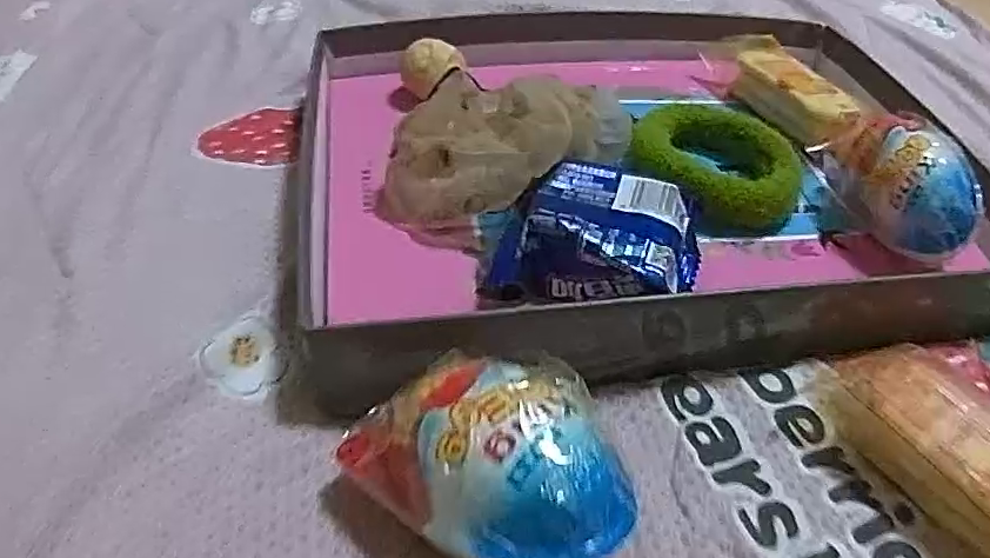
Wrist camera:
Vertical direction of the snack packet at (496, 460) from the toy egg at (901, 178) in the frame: down
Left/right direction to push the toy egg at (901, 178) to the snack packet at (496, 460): left.
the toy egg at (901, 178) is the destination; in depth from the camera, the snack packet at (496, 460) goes farther
